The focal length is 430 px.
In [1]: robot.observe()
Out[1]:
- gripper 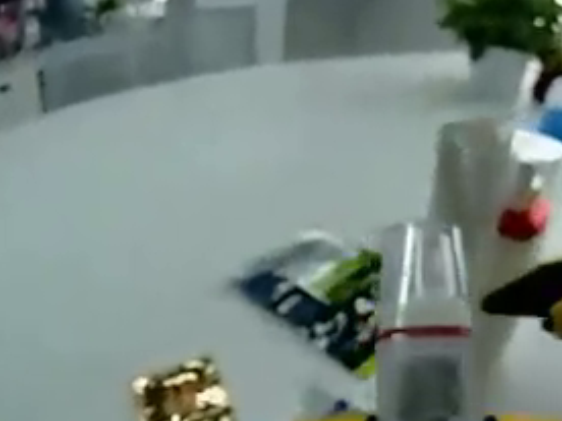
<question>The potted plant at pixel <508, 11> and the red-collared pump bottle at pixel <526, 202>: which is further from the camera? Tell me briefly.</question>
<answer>The potted plant is farther.</answer>
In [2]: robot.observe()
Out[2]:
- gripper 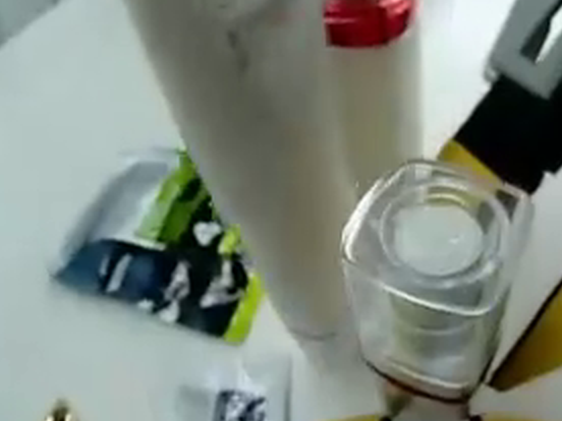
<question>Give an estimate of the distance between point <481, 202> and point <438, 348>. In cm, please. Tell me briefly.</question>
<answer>Roughly 3 cm.</answer>
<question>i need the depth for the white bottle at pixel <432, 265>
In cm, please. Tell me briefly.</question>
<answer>Looks like 7 cm.</answer>
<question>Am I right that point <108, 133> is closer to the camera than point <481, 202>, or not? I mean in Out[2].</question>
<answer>No.</answer>
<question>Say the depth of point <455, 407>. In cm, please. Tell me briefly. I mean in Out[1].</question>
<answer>About 10 cm from the camera.</answer>
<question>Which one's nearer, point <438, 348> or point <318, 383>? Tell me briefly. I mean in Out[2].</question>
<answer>Point <438, 348> is nearer.</answer>
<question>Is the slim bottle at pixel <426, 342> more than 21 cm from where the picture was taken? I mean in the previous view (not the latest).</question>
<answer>No.</answer>
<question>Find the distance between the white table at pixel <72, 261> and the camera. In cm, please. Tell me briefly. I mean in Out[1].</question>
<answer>Looks like 41 cm.</answer>
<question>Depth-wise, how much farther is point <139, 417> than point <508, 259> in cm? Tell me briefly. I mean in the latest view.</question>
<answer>by 11 cm</answer>
